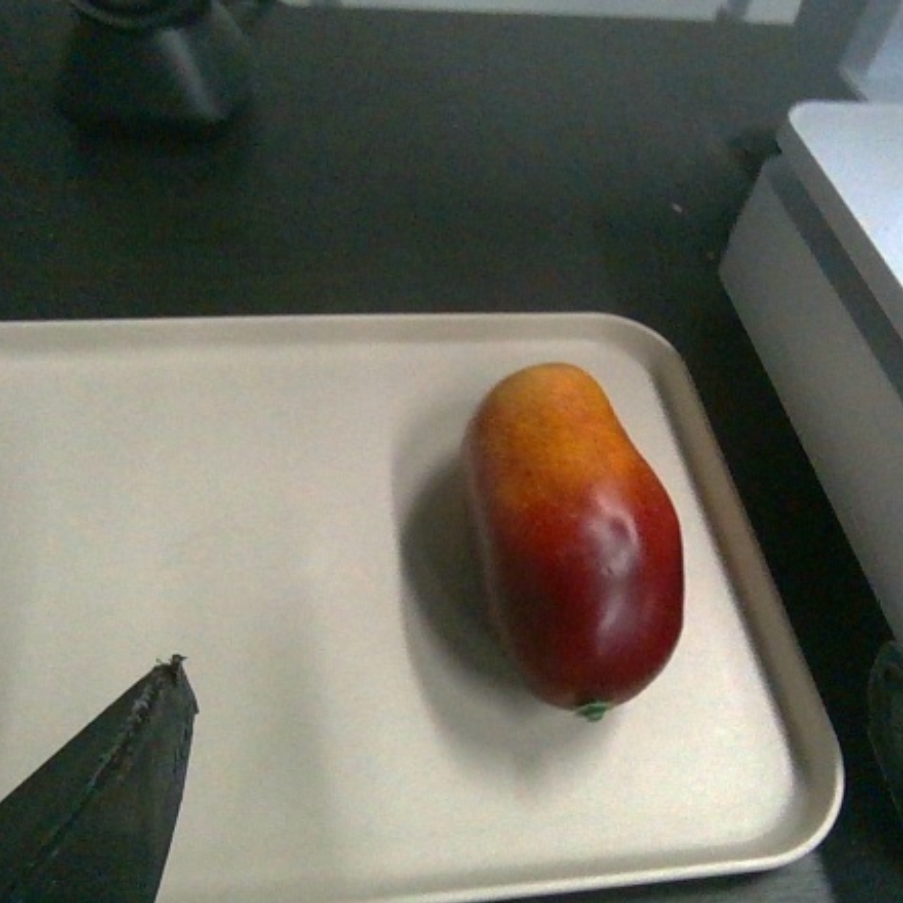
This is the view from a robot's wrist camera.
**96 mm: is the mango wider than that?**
no

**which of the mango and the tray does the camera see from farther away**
Comparing the tray and the mango, the more distant object is the tray.

